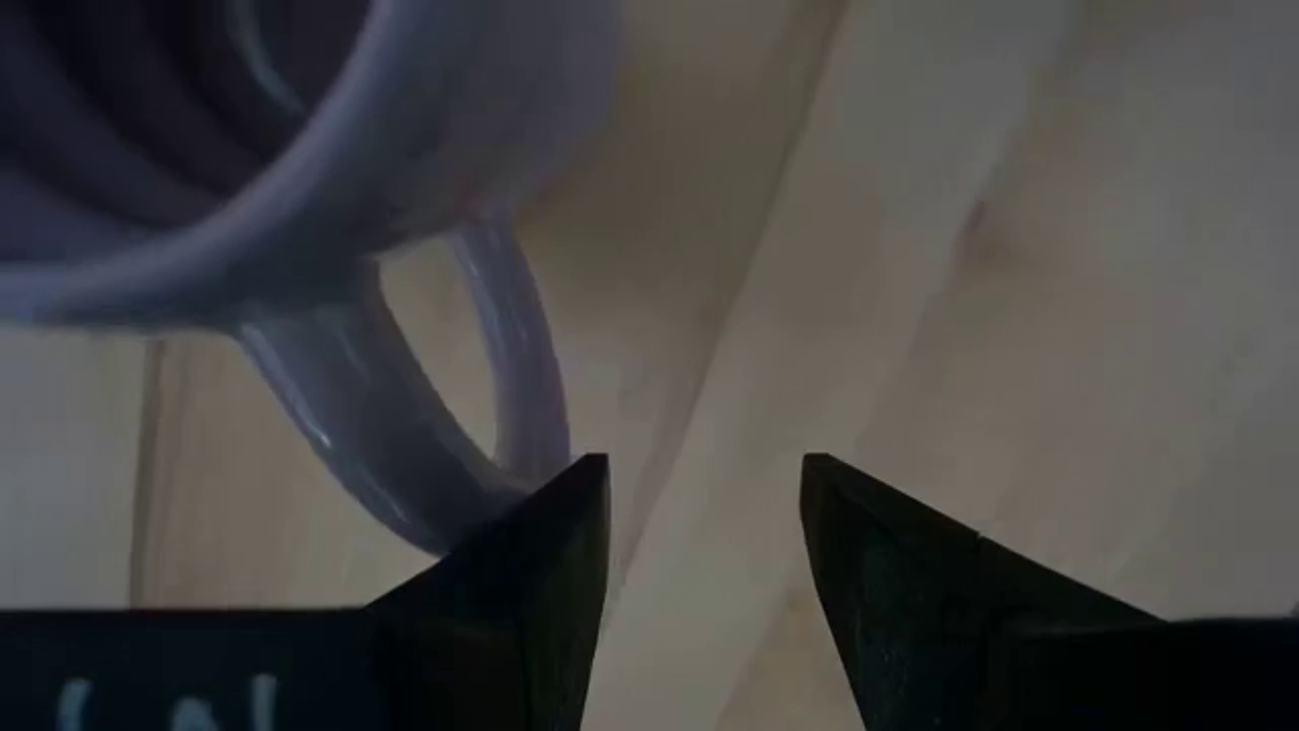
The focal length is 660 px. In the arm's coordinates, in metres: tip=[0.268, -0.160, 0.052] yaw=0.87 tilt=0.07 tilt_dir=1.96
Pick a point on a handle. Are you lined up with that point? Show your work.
Handle: pixel (331, 354)
Spot straight below the gripper: (685, 376)
Error right in the image ≈ -0.049 m
Error up in the image ≈ 0.030 m
Image right, in the arm's axes = (cos(yaw), sin(yaw)) = (cos(0.87), sin(0.87)) = (0.645, 0.764)
Image up, in the arm's axes = (-sin(yaw), cos(yaw)) = (-0.764, 0.645)
Move = error right × image right + error up × image up = -0.049 × (0.645, 0.764) + 0.030 × (-0.764, 0.645) = (-0.055, -0.018) m
Target = tip + move = (0.268, -0.160) + (-0.055, -0.018) = (0.213, -0.178) m
Length of the move = √((-0.055)² + (-0.018)²) = 0.058 m
Lined up (within 0.02 m)? 0.058 ≥ 0.02, so no
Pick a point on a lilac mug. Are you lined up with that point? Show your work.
Lilac mug: pixel (250, 139)
Spot straight below the gripper: (685, 376)
Error right in the image ≈ -0.089 m
Error up in the image ≈ 0.058 m
Image right, in the arm's axes = (cos(yaw), sin(yaw)) = (cos(0.87), sin(0.87)) = (0.645, 0.764)
Image up, in the arm's axes = (-sin(yaw), cos(yaw)) = (-0.764, 0.645)
Move = error right × image right + error up × image up = -0.089 × (0.645, 0.764) + 0.058 × (-0.764, 0.645) = (-0.102, -0.031) m
Target = tip + move = (0.268, -0.160) + (-0.102, -0.031) = (0.166, -0.191) m
Length of the move = √((-0.102)² + (-0.031)²) = 0.107 m
Lined up (within 0.02 m)? 0.107 ≥ 0.02, so no
